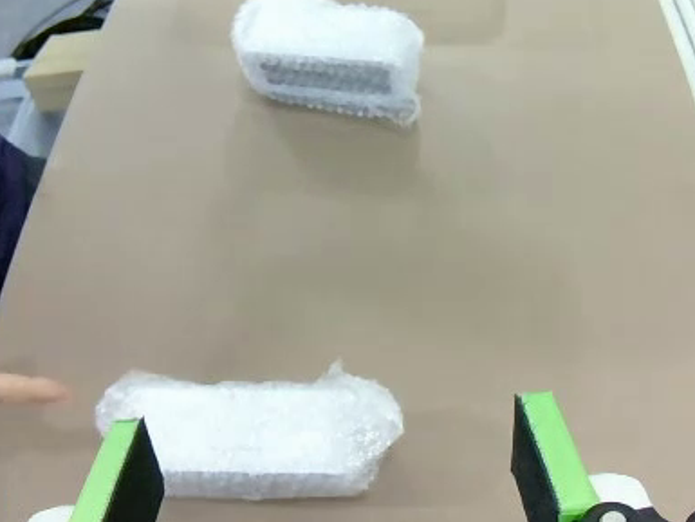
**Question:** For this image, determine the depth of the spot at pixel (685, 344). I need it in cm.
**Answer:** 43.6 cm

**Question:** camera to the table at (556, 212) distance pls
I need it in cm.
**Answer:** 49.6 cm

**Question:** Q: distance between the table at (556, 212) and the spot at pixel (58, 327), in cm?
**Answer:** 39.9 cm

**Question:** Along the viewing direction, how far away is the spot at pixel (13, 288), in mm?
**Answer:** 495 mm

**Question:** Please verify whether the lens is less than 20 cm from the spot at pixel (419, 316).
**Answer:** no

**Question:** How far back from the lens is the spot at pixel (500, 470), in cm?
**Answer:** 40.6 cm

